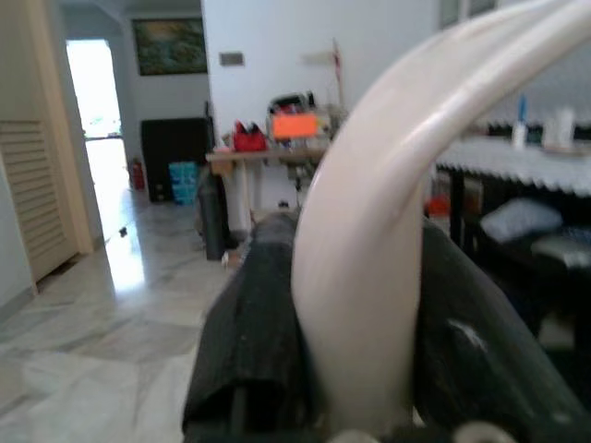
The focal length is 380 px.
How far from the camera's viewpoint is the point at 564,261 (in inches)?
38.88

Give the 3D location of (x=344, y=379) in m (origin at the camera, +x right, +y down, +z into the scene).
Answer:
(0.008, 0.027, 0.061)

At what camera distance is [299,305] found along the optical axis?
0.06 metres

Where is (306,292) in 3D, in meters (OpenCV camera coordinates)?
(0.001, 0.012, 0.061)

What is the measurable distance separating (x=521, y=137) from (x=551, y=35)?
1.51m

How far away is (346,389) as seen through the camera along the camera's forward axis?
2.43 inches

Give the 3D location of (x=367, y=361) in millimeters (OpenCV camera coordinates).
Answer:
(11, 24, 60)

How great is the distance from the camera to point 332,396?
6.3cm

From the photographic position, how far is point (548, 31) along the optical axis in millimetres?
69

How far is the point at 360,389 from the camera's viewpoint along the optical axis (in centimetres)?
6.2

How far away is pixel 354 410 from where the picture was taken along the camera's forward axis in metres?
0.06

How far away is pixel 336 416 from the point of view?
0.06 metres

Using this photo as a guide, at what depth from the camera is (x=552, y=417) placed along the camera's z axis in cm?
7.2
